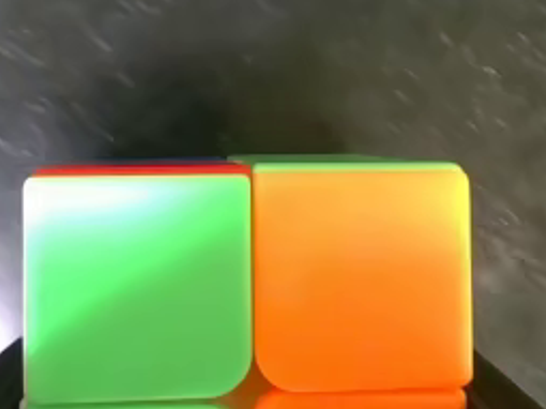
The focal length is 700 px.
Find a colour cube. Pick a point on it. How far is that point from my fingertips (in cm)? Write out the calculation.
Where the fingertips would meet: at (254, 345), depth ≈ 9.8 cm
Colour cube: at (247, 326), depth ≈ 7.8 cm
Forward = object depth - fingertip depth = 7.8 - 9.8 = -2.0 cm
Right of the fingertips ≈ -0.1 cm
Down from the fingertips ≈ -0.8 cm
Distance = sqrt(forward^2 + right^2 + down^2) = sqrt((-2.0)^2 + (-0.1)^2 + (-0.8)^2) = 2.2 cm
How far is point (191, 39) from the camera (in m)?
0.121
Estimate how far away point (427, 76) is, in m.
0.125
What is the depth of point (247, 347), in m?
0.078
